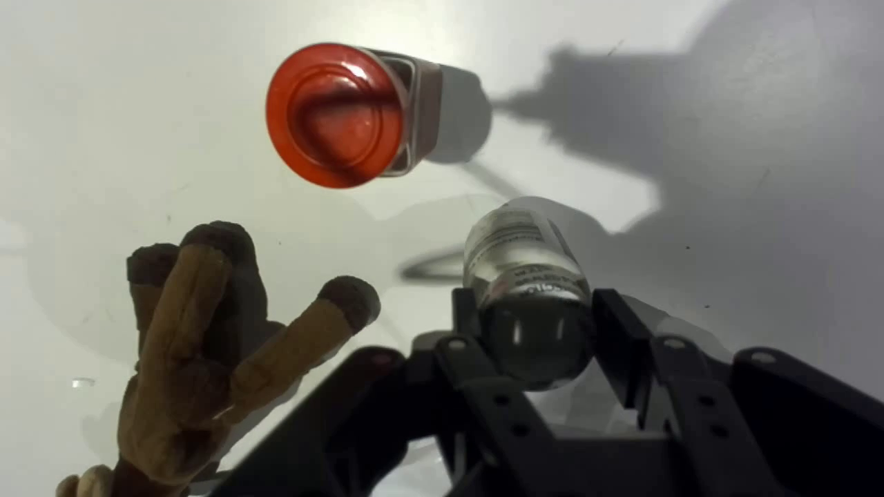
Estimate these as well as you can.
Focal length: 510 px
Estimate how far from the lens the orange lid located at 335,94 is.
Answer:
I'd say 154 millimetres.
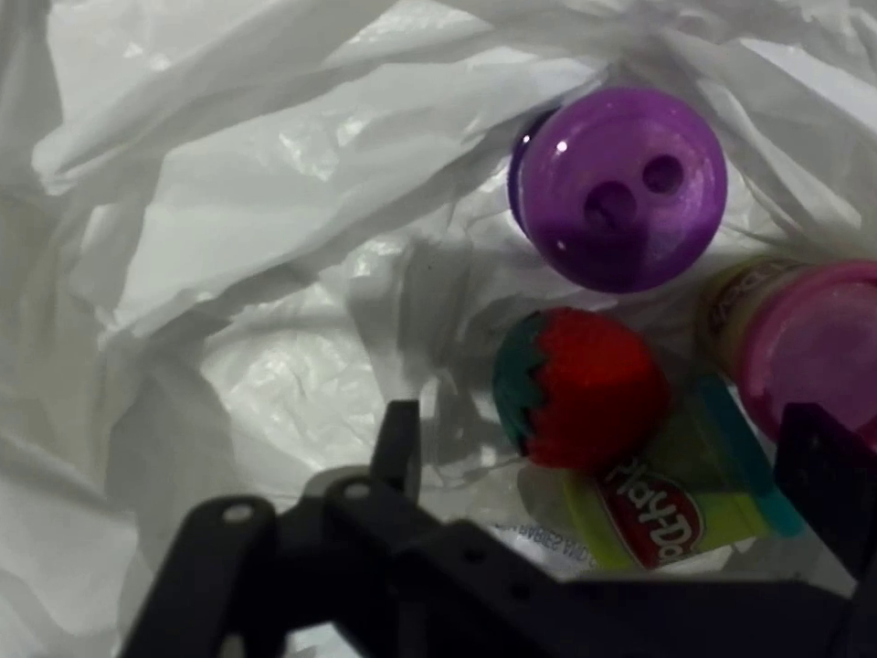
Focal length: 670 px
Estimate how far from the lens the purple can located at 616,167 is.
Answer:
I'd say 143 millimetres.
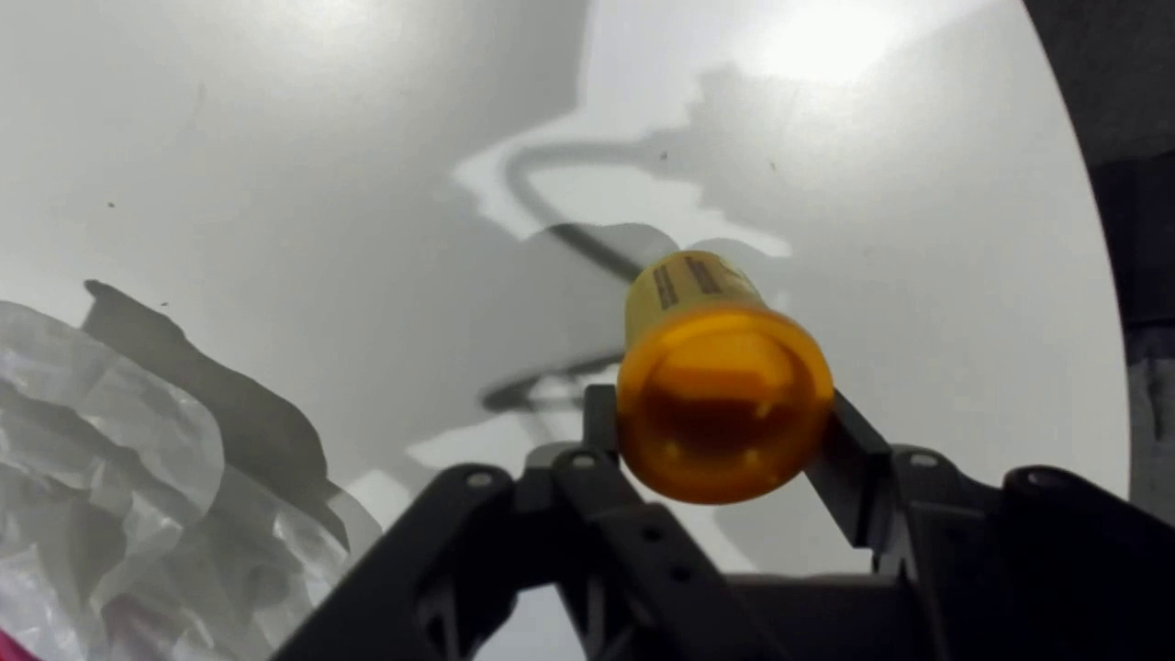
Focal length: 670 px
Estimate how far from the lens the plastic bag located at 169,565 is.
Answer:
I'd say 205 millimetres.
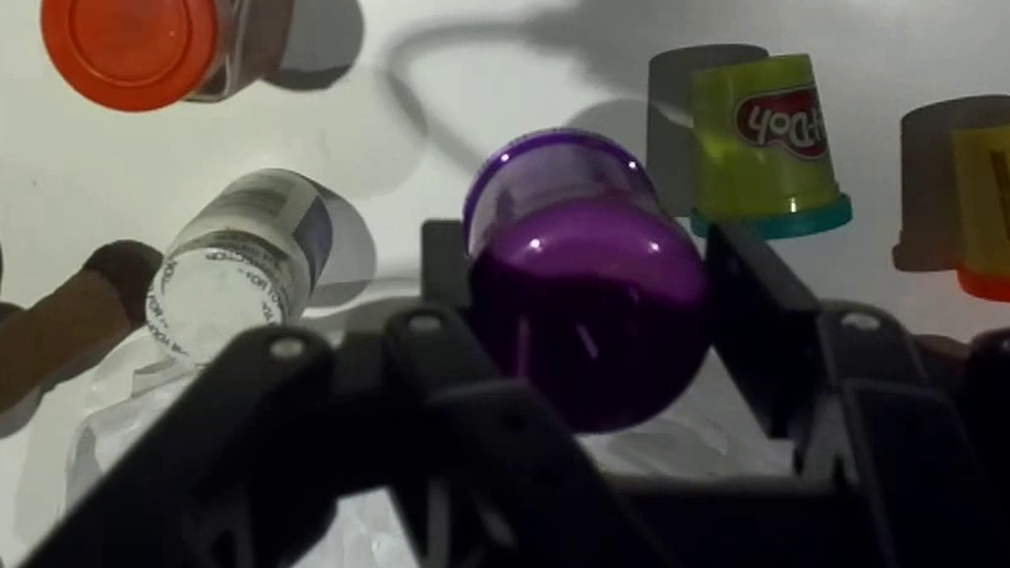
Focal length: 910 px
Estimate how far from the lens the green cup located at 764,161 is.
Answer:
I'd say 282 millimetres.
